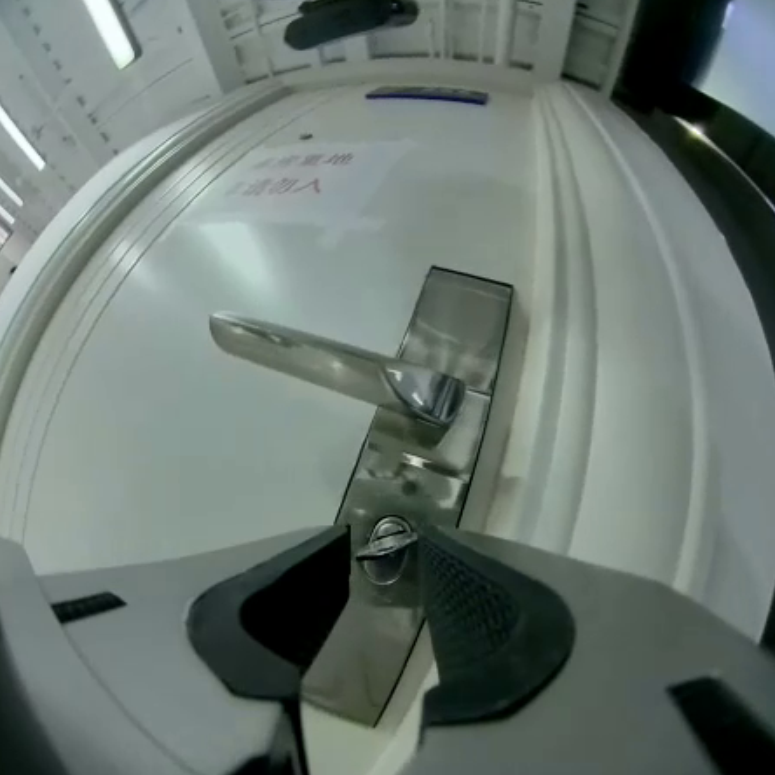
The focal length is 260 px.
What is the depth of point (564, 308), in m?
0.14
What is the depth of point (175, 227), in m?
0.30
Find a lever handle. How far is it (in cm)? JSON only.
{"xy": [428, 395], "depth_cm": 10.1}
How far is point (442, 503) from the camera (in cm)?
13.6
